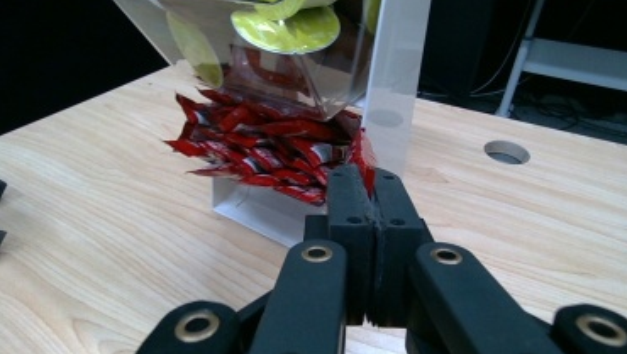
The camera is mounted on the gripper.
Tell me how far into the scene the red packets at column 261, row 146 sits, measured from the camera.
It's 0.25 meters away.
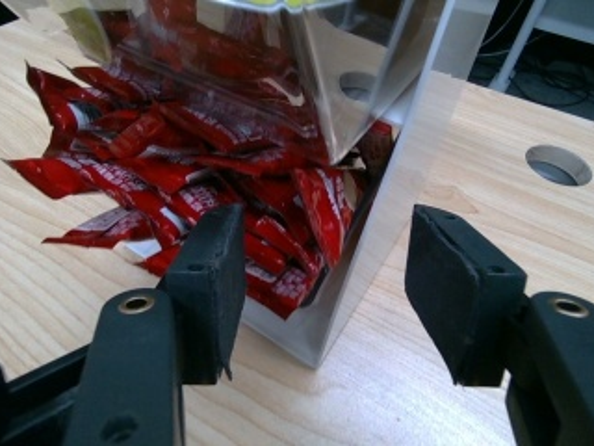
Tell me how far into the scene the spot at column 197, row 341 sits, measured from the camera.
It's 0.08 meters away.
